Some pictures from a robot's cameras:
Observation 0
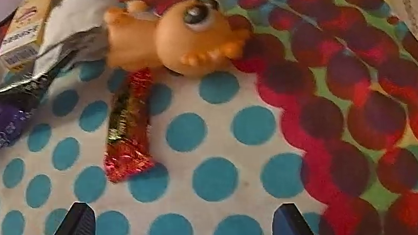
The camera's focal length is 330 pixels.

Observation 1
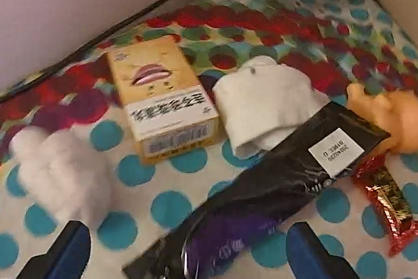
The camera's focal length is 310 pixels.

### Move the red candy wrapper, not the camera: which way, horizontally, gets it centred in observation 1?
left

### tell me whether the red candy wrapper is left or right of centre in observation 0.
left

